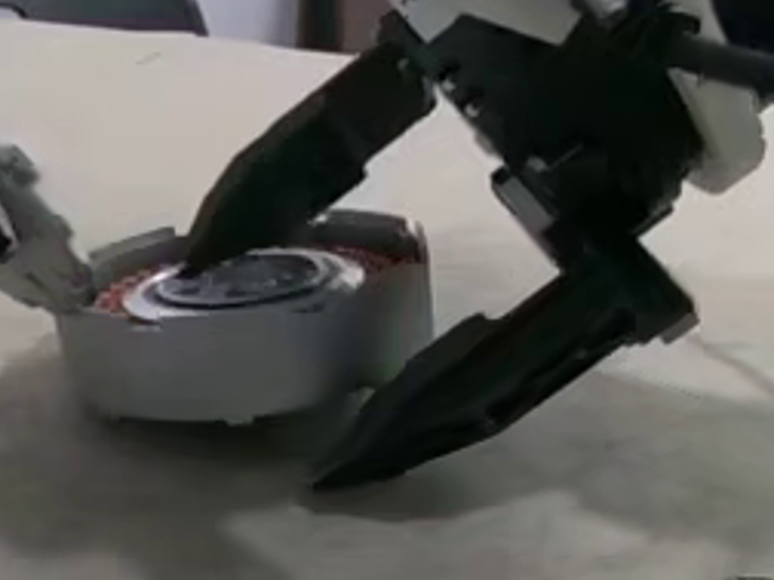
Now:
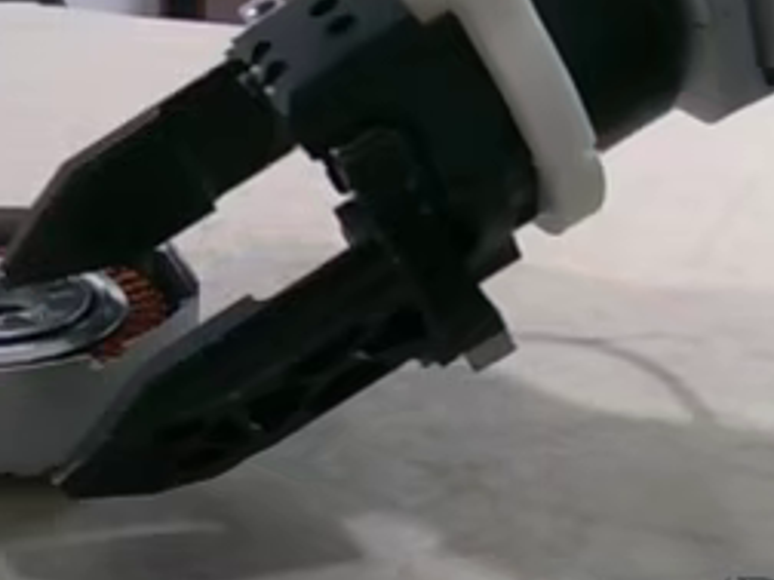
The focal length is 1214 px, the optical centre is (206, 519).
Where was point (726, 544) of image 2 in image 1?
out of view
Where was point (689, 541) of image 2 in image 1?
out of view
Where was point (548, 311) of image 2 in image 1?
hidden
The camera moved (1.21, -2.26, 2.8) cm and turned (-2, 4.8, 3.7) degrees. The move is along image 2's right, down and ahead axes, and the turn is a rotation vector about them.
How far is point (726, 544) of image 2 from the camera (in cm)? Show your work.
In image 1: out of view, so can't triangulate
Estimated depth ~ 25.1 cm
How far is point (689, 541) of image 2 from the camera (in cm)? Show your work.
In image 1: out of view, so can't triangulate
Estimated depth ~ 25.0 cm
